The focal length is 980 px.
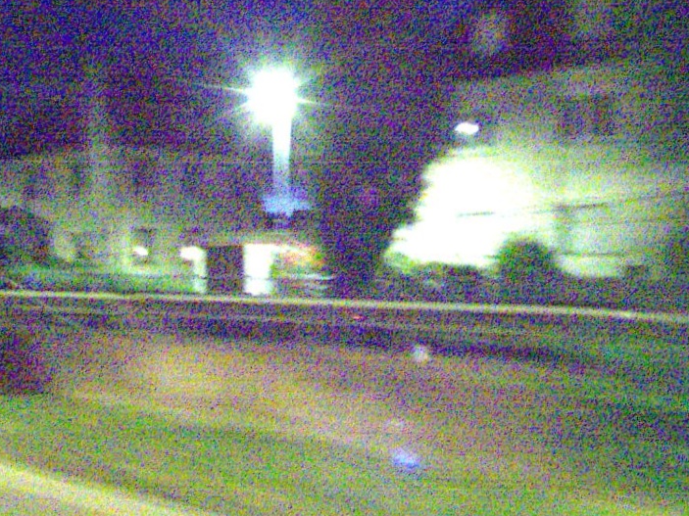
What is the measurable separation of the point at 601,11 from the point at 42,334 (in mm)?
6337

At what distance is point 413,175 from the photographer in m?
17.8

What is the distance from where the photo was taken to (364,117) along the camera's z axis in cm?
1740

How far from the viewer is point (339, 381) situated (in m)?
7.12

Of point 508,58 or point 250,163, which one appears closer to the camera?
point 508,58

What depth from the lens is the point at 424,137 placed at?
690 inches

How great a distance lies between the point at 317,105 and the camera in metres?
18.1

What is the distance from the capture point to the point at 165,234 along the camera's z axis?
4060 cm

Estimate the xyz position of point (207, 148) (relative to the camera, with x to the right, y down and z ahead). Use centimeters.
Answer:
(-600, -469, 4264)

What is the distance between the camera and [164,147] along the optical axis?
4065 centimetres

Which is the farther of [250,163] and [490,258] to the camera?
[250,163]

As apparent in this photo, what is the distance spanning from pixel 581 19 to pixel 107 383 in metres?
5.30

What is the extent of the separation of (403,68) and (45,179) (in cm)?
2903

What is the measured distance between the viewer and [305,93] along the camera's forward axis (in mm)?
18037

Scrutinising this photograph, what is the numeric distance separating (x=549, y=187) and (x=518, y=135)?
171 cm

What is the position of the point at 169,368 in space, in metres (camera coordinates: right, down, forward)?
(-1.48, 0.91, 8.23)

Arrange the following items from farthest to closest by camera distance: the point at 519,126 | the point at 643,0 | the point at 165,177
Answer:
the point at 165,177 → the point at 519,126 → the point at 643,0

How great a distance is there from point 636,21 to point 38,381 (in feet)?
22.1

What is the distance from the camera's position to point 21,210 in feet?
143

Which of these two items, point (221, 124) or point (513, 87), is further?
point (221, 124)

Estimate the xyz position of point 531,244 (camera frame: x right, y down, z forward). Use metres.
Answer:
(4.69, -0.34, 24.62)

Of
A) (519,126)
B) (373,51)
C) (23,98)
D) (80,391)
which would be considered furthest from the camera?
(519,126)

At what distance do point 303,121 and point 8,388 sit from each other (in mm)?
9250
